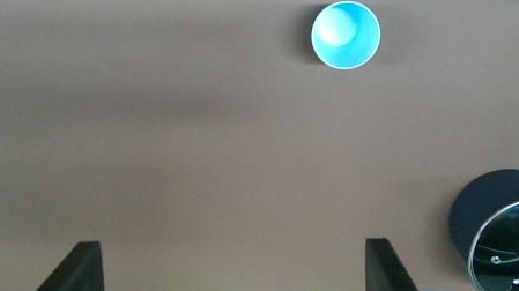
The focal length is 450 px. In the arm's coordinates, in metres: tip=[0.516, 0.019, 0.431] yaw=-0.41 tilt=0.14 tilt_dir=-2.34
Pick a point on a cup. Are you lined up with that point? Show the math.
Cup: at (346, 31)
Where the gripper would land: (270, 45)
Error right in the image ≈ 0.097 m
Error up in the image ≈ 0.018 m
Image right, in the arm's axes = (cos(yaw), sin(yaw)) = (cos(-0.41), sin(-0.41)) = (0.917, -0.399)
Image up, in the arm's axes = (-sin(yaw), cos(yaw)) = (0.399, 0.917)
Move = error right × image right + error up × image up = 0.097 × (0.917, -0.399) + 0.018 × (0.399, 0.917) = (0.096, -0.022) m
Goal = tip + move = (0.516, 0.019) + (0.096, -0.022) = (0.612, -0.003) m
Distance to move = √(0.096² + (-0.022)²) = 0.098 m
Lined up (within 0.02 m)? 0.098 ≥ 0.02, so no
